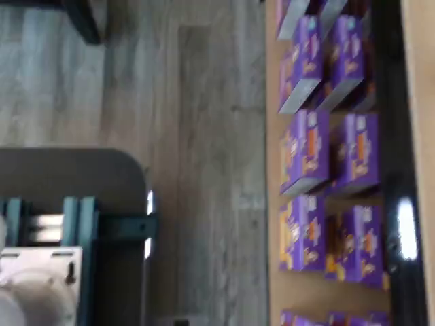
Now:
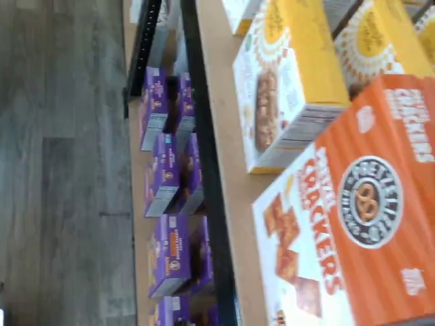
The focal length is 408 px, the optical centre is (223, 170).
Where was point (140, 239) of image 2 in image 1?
[273, 136]
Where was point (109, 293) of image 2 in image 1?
[240, 186]
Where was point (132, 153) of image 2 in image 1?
[268, 43]
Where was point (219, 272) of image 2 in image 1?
[392, 175]
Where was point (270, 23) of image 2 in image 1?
out of view
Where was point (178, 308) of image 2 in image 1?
[314, 208]
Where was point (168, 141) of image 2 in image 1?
[313, 26]
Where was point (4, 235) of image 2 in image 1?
[146, 123]
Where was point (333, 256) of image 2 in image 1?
out of view
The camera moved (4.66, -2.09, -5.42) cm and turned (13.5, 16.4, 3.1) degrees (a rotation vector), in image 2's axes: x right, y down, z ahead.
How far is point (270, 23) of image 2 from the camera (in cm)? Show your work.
In image 1: out of view, so can't triangulate
Depth ≈ 40.4 cm
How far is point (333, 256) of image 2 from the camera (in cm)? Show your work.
In image 1: out of view, so can't triangulate
Depth ≈ 28.3 cm
